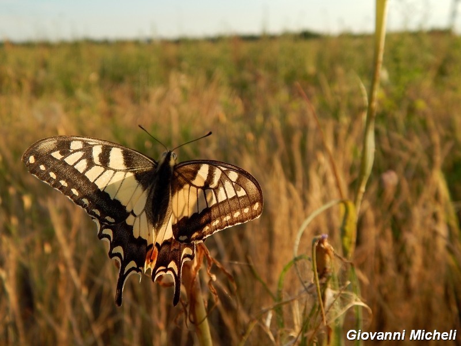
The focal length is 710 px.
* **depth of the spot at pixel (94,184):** 210 millimeters.
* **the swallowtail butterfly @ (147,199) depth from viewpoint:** 211 millimeters.
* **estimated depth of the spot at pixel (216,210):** 199 millimeters.
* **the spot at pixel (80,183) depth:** 206 millimeters.
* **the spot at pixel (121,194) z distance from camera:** 213 millimeters.
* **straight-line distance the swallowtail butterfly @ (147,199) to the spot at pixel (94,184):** 16 millimeters.
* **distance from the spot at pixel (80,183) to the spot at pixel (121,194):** 13 millimeters.
